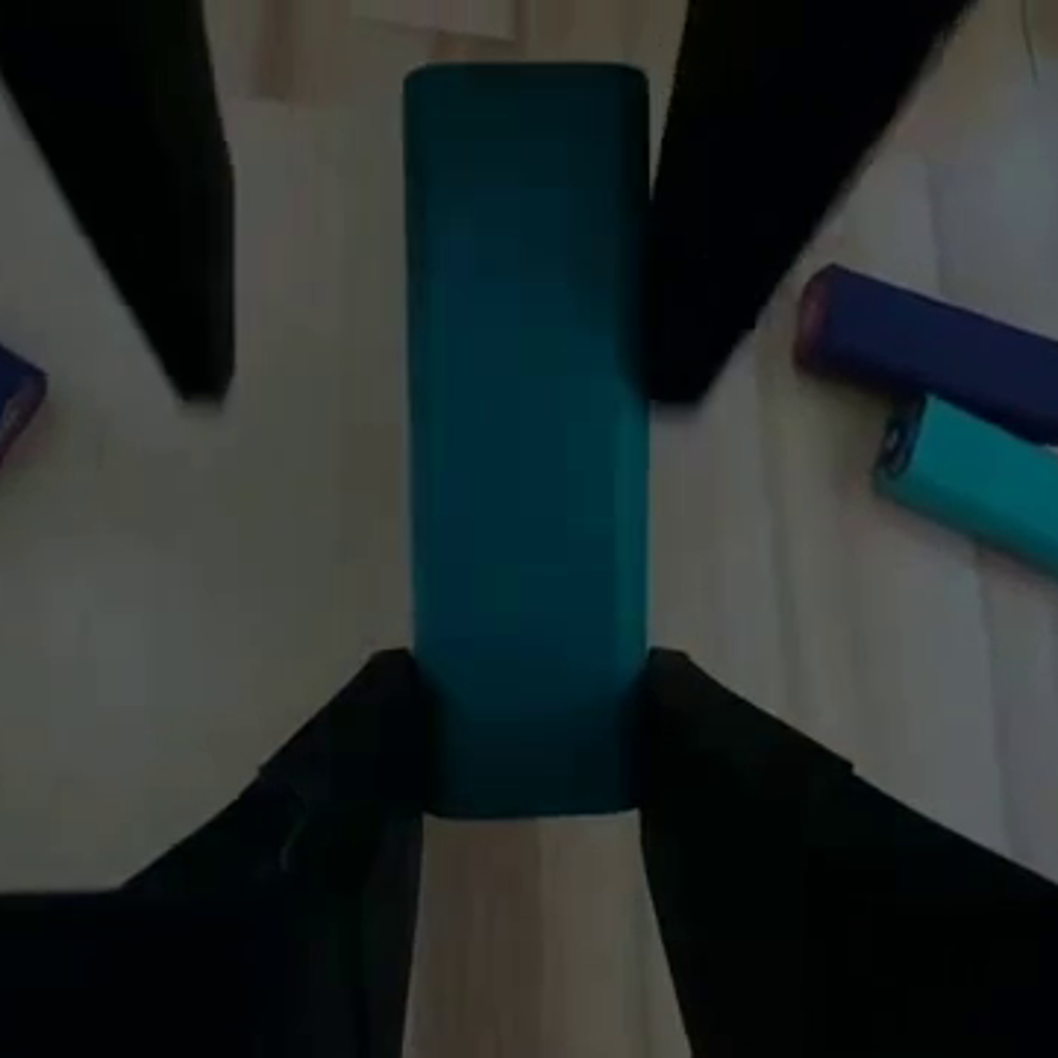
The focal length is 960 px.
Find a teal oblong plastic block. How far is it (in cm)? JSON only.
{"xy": [527, 133], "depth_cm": 9.2}
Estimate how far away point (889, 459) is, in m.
0.233
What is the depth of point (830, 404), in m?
0.239
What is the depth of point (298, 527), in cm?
20.6
